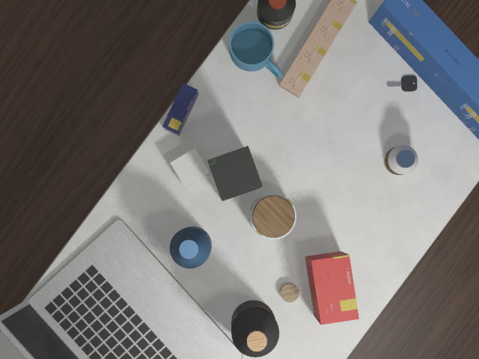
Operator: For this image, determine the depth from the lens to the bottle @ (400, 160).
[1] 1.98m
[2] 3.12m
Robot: [1] 1.98m
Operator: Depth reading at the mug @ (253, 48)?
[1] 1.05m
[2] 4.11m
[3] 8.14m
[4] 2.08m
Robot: [4] 2.08m
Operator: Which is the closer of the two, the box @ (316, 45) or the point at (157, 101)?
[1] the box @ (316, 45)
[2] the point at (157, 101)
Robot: [1] the box @ (316, 45)
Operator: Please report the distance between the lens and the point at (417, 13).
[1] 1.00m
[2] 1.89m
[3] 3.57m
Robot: [2] 1.89m
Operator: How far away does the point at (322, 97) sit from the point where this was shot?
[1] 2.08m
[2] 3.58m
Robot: [1] 2.08m
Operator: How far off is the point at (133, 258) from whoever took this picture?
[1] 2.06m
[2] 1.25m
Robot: [1] 2.06m
